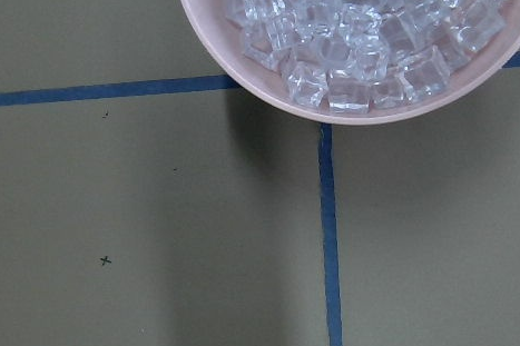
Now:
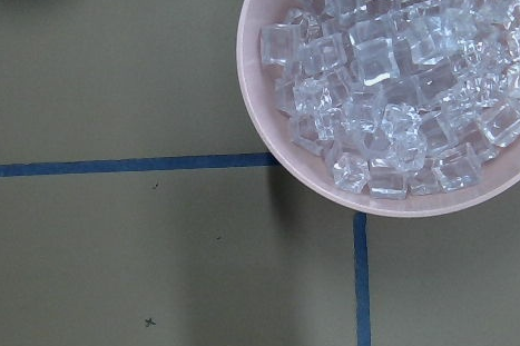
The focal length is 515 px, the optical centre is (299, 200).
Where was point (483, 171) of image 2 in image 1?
[453, 80]
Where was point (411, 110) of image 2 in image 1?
[371, 10]
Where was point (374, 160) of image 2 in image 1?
[334, 71]
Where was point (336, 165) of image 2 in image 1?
[291, 76]
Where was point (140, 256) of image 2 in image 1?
[92, 191]
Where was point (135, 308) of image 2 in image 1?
[89, 246]
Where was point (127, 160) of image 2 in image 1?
[74, 88]
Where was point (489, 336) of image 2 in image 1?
[464, 265]
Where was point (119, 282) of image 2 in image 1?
[71, 219]
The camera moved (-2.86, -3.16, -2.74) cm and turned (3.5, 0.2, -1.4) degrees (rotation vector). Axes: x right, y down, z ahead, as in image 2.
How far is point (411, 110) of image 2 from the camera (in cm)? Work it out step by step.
Same point in image 1: (371, 10)
Lens distortion: small
With the camera's turn undone = (371, 10) rotated by (-3.5, -0.2, 1.4) degrees = (372, 47)
Disparity in y = 47 − 110 = -63 px
Pixels from centre = 47 − 200 = -153 px
Depth = (focal length × move down − pixels from centre × move ahead) / disparity = (515 × (-3.16) − (-153) × (-2.74)) / (-63) = (-1627.4 − 419.22) / (-63) = -2046.62 / (-63) = 32.5 cm
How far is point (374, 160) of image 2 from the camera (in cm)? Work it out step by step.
Same point in image 1: (334, 71)
Lens distortion: small
With the camera's turn undone = (334, 71) rotated by (-3.5, -0.2, 1.4) degrees = (334, 105)
Disparity in y = 105 − 160 = -55 px
Pixels from centre = 105 − 200 = -95 px
Depth = (focal length × move down − pixels from centre × move ahead) / disparity = (515 × (-3.16) − (-95) × (-2.74)) / (-55) = (-1627.4 − 260.3) / (-55) = -1887.7 / (-55) = 34.3 cm
